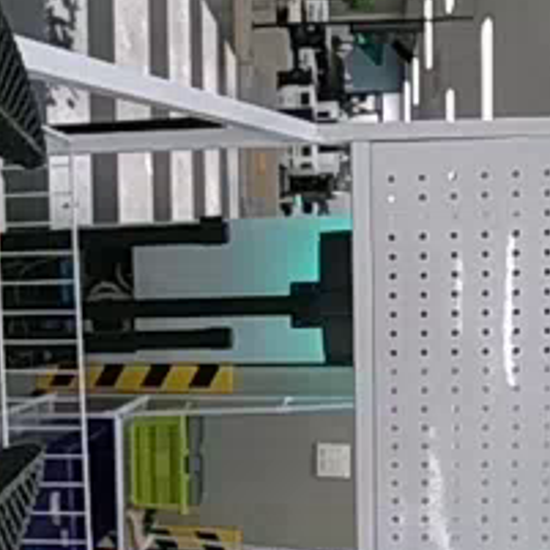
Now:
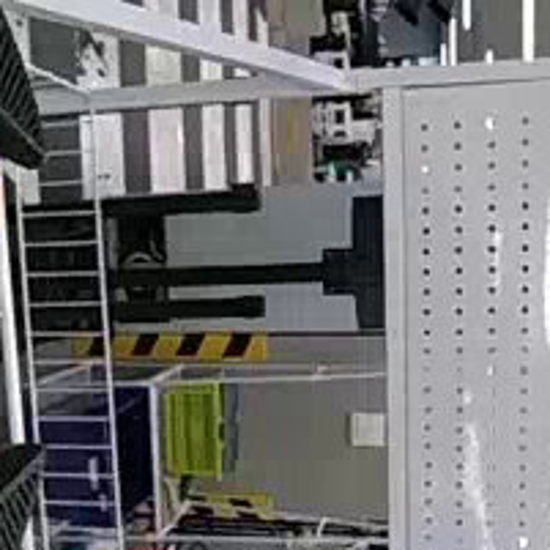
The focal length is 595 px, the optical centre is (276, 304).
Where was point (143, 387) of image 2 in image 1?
[108, 418]
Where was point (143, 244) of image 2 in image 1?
[110, 275]
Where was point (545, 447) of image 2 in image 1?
[506, 480]
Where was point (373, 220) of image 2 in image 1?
[340, 255]
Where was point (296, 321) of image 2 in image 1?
[263, 352]
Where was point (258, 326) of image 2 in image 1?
[225, 357]
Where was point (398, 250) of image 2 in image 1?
[366, 292]
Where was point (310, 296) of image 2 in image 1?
[278, 329]
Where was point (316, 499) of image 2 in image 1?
[281, 532]
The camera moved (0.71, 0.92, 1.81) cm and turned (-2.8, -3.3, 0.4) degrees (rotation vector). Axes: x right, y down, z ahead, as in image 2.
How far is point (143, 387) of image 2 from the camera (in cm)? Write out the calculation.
Match in image 1: (108, 418)
Lens distortion: small
Without the rotation = (108, 418) rotated by (2.8, 3.3, -0.4) degrees = (146, 388)
Shift in x = 146 − 143 = 3 px, too small to triangulate
Depth ≈ 195.3 cm
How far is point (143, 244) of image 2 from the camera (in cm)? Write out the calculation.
Match in image 1: (110, 275)
Lens distortion: small
Without the rotation = (110, 275) rotated by (2.8, 3.3, -0.4) degrees = (146, 247)
Shift in x = 146 − 143 = 3 px, too small to triangulate
Depth ≈ 237.9 cm
